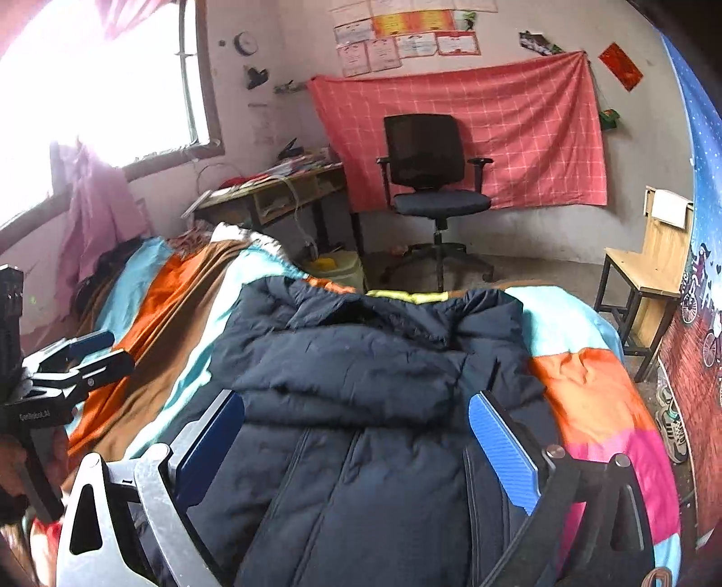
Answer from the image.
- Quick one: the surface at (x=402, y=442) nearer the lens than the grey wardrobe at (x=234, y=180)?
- I can't find the grey wardrobe in this picture.
- Is it the surface at (x=458, y=405) or the surface at (x=182, y=112) that's closer to the camera?
- The surface at (x=458, y=405).
- How far away from the viewer does the surface at (x=397, y=335) sit? No need to be exact.
- 376 mm.
- The red cloth at (x=474, y=127) and the surface at (x=124, y=272): which of them is farther from the lens?
- The red cloth at (x=474, y=127).
